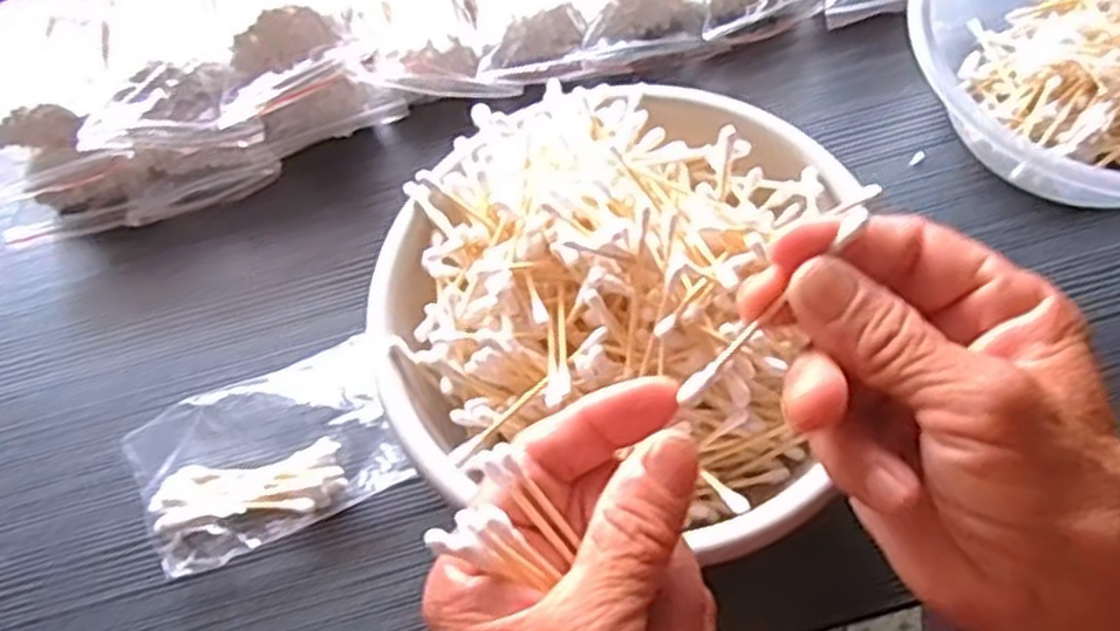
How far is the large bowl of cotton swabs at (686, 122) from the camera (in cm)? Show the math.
Opposite edges: (407, 199), (851, 199)
Physical span ≈ 16.8 cm
Span in pixels = 851 − 407 = 444 px
Focal length ≈ 910 px
Distance = focal length × physical span ÷ span in pixels = 910 × 16.8 ÷ 444 = 34.4 cm
